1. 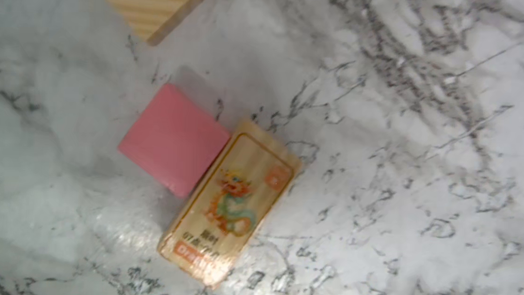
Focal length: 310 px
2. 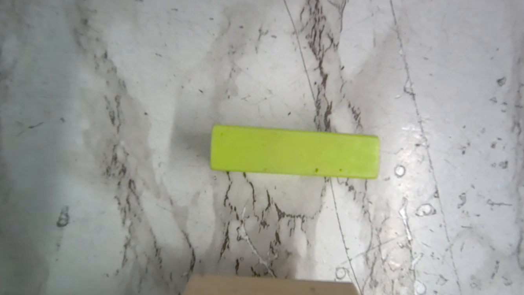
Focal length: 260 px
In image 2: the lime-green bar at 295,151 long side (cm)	6.0
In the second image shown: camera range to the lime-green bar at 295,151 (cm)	9.3
